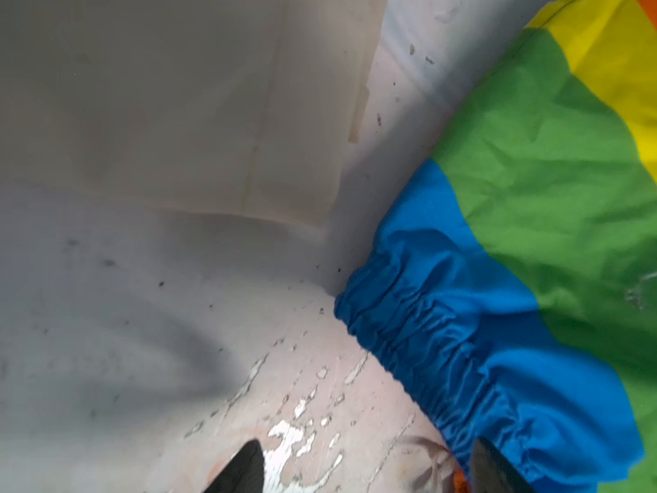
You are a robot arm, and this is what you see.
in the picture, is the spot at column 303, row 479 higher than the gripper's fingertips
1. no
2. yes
1
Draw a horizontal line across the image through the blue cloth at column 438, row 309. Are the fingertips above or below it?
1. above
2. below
2
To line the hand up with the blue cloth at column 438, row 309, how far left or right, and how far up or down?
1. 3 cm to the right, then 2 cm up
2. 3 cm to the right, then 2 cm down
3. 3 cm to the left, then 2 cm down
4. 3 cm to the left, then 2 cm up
1
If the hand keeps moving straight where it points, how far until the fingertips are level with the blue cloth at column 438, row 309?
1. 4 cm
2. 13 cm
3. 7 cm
1
